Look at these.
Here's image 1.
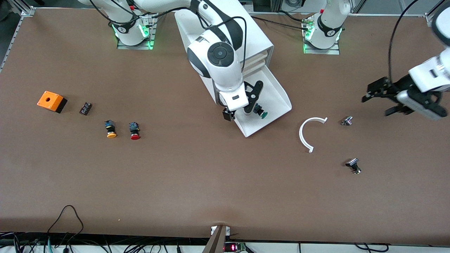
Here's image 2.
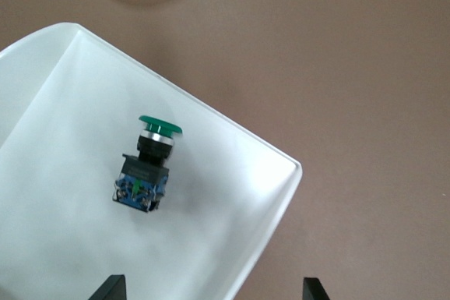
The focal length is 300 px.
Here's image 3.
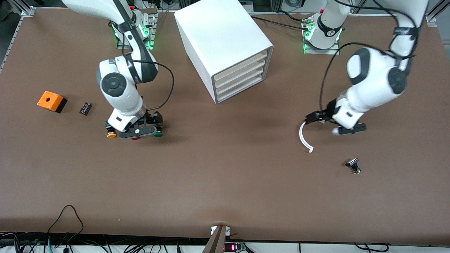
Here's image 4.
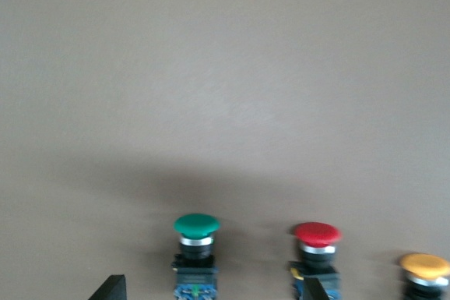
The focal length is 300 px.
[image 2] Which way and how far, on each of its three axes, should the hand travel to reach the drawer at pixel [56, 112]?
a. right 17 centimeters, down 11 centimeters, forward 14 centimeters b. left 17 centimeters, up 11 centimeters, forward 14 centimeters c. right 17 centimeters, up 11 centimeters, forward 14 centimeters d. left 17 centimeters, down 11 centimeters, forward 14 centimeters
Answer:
b. left 17 centimeters, up 11 centimeters, forward 14 centimeters
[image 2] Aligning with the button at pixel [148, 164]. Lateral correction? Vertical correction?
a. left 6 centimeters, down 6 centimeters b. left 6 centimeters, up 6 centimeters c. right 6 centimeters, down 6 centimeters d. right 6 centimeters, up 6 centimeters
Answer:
b. left 6 centimeters, up 6 centimeters
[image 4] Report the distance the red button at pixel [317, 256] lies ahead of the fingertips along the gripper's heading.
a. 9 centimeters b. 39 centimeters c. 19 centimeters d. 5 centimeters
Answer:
a. 9 centimeters
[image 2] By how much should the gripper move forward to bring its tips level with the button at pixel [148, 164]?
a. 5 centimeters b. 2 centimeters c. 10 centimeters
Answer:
c. 10 centimeters
